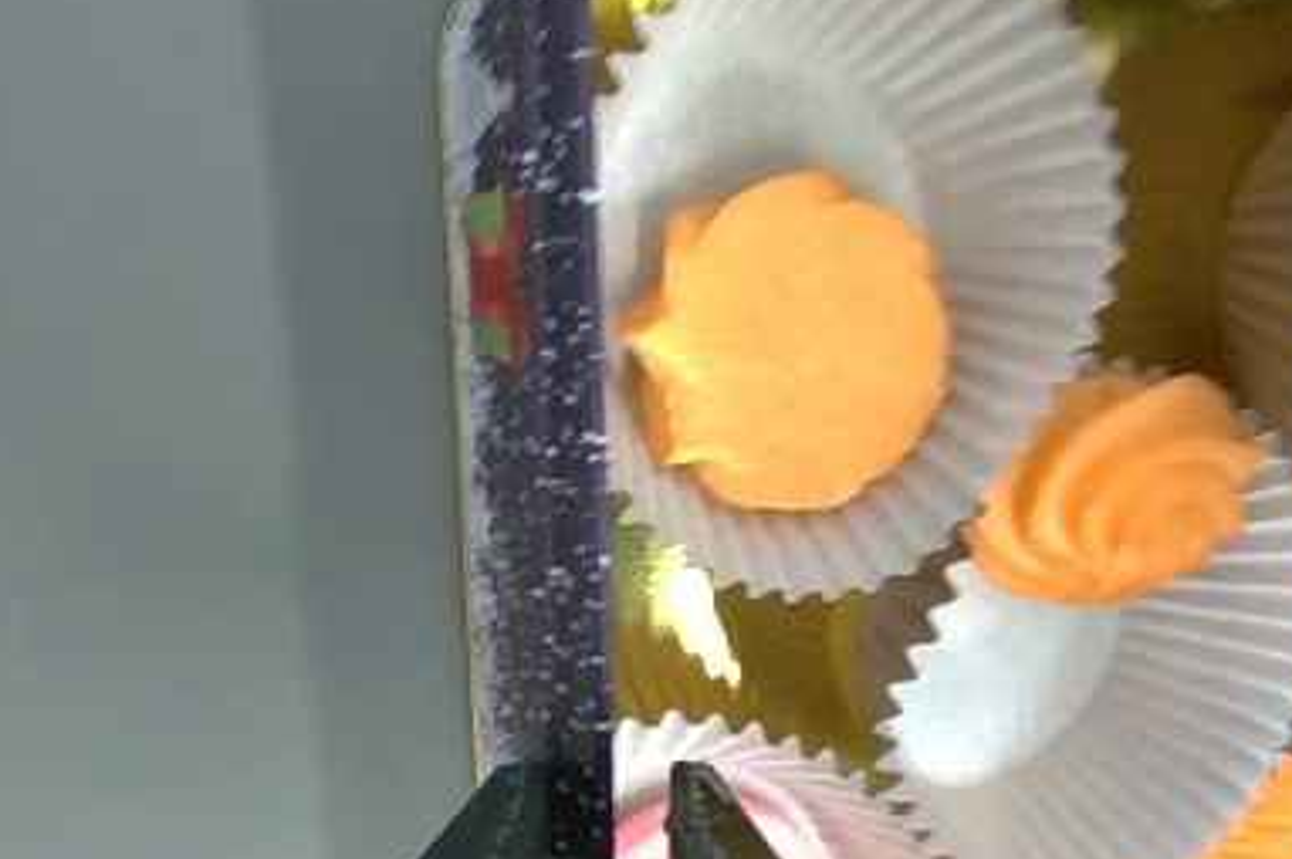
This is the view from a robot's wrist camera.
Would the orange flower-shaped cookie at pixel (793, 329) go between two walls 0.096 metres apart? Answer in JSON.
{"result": true}
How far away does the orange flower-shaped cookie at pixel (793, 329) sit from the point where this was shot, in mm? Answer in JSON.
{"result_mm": 162}
